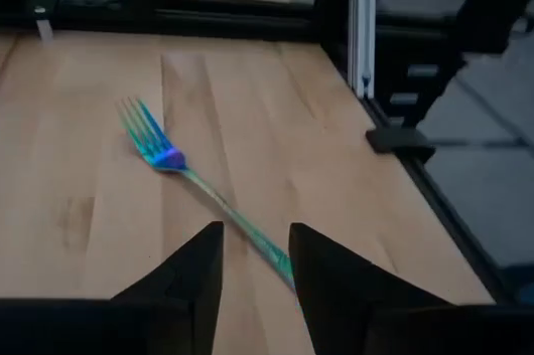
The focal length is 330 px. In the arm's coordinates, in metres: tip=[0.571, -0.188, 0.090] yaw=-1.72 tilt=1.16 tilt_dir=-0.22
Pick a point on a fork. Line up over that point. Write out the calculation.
Fork: at (162, 155)
Going straight down, the gripper lands at: (230, 338)
Error right in the picture ≈ -0.052 m
Error up in the picture ≈ 0.120 m
Picture right, in the arm's axes = (cos(yaw), sin(yaw)) = (cos(-1.72), sin(-1.72)) = (-0.149, -0.989)
Picture up, in the arm's axes = (-sin(yaw), cos(yaw)) = (0.989, -0.149)
Move = error right × picture right + error up × picture up = -0.052 × (-0.149, -0.989) + 0.120 × (0.989, -0.149) = (0.126, 0.034) m
Target = tip + move = (0.571, -0.188) + (0.126, 0.034) = (0.697, -0.154) m
Distance to move = √(0.126² + 0.034²) = 0.131 m
Lined up already (within 0.02 m)? 0.131 ≥ 0.02, so no
